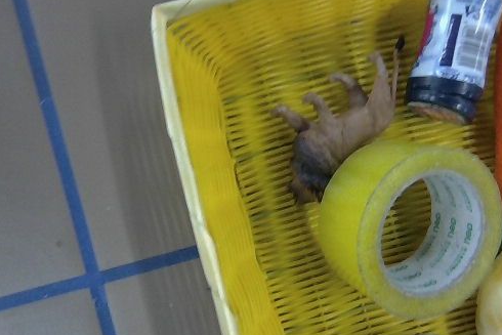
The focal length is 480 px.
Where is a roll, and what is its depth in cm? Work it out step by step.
Location: (421, 287)
Opposite edges: (319, 218), (499, 242)
Span in pixels = √((499 − 319)² + (242 − 218)²) = 182 px
True span ≈ 12.0 cm
Distance = focal length × true span ÷ span in pixels = 480 × 12.0 ÷ 182 = 31.6 cm
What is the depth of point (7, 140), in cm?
35.0
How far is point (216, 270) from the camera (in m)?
0.291
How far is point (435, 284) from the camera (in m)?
0.317
